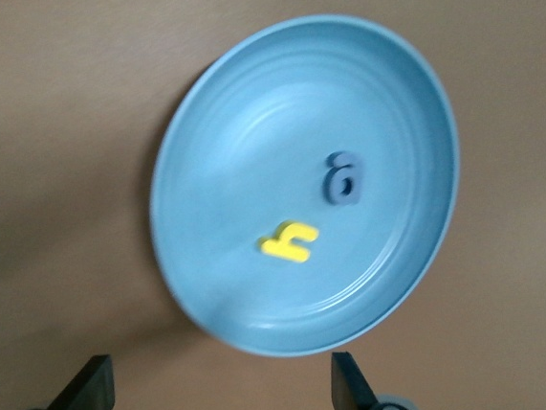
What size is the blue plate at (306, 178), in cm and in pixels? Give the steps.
True span ≈ 19.2 cm
Edges: (226, 341), (383, 28)
Span in the image = √((383 - 226)² + (341 - 28)²) = 350 px
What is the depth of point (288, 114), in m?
0.211
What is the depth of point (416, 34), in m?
0.230
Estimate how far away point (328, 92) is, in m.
0.214
